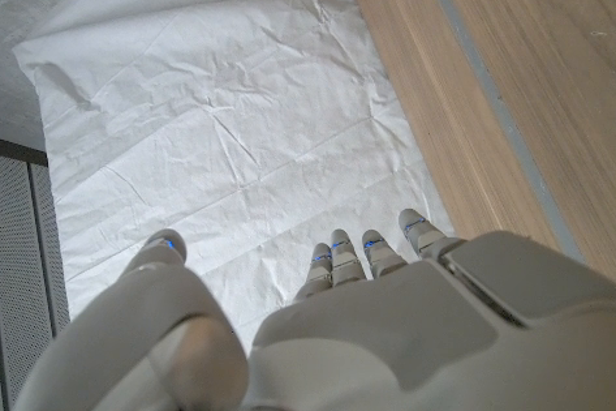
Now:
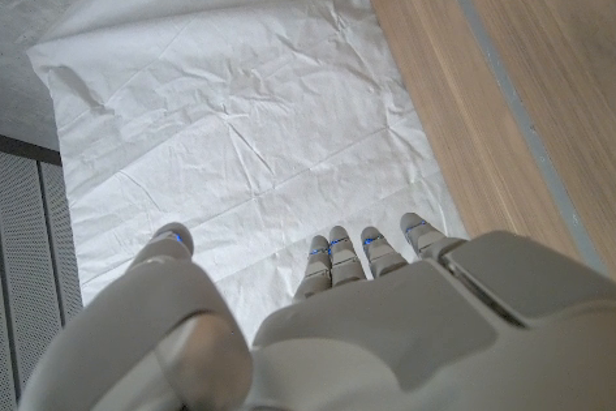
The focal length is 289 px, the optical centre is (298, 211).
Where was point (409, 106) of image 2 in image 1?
[392, 95]
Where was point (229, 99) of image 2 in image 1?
[214, 92]
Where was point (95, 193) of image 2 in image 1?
[81, 189]
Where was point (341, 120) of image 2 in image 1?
[325, 111]
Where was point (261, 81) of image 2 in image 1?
[245, 73]
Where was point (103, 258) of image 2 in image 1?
[88, 254]
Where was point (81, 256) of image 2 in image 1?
[66, 252]
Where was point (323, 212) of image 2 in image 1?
[308, 202]
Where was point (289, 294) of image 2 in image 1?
[276, 286]
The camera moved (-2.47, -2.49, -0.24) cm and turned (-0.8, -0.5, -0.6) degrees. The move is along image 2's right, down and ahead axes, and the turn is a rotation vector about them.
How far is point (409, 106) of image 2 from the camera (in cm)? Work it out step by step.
In image 1: (392, 95)
Lens distortion: small, but non-square pixels can throw off triangulation
Depth ~ 54.3 cm
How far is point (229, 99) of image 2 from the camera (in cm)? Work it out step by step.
In image 1: (214, 92)
Lens distortion: small, but non-square pixels can throw off triangulation
Depth ~ 62.7 cm
